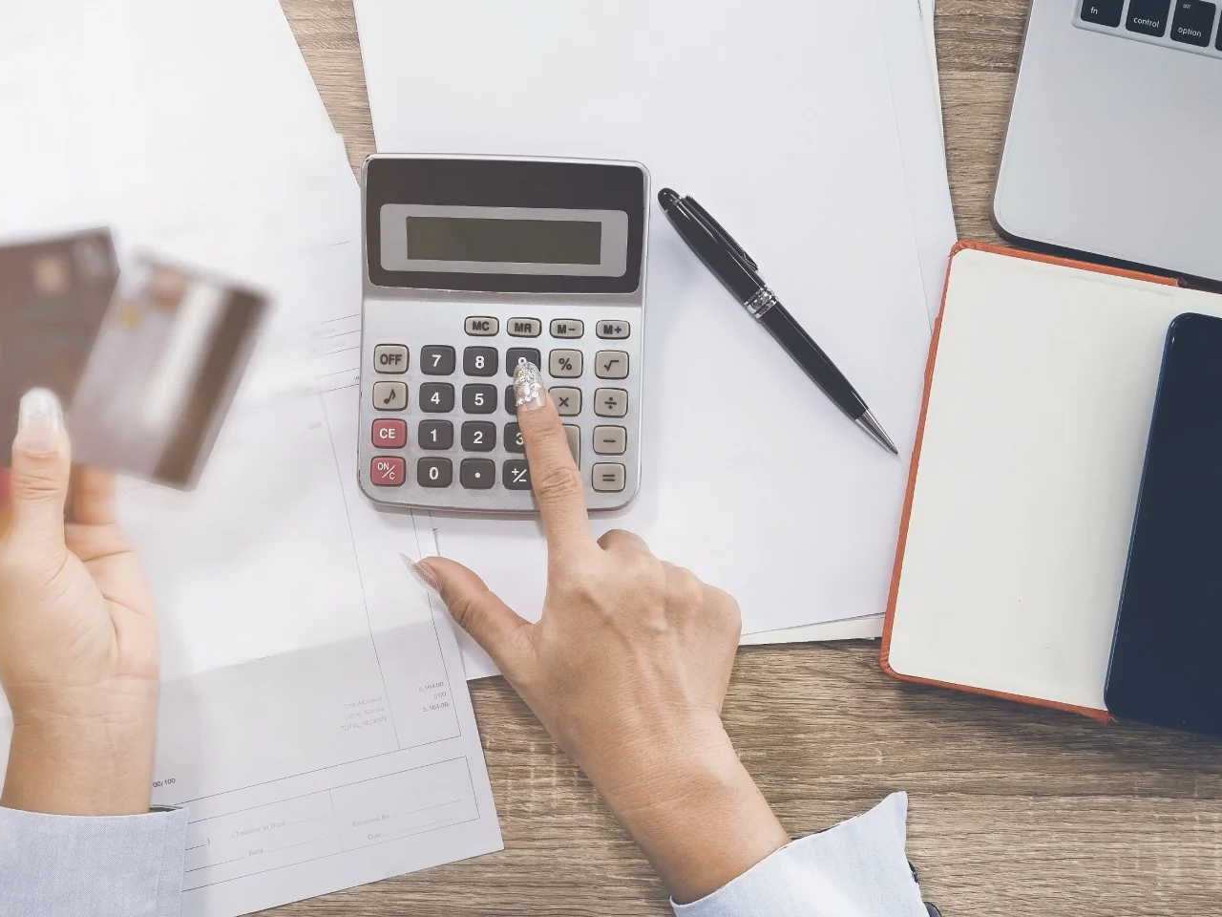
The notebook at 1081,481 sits 49.7 cm from the camera.
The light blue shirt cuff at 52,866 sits 47.3 cm from the camera.
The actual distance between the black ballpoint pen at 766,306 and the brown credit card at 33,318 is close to 27.1 cm.
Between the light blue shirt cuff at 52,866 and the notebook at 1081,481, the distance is 39.8 cm.
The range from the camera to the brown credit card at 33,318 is 49.1 cm.
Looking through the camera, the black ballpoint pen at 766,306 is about 49.9 cm away.
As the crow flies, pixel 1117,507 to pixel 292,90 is 34.6 cm.
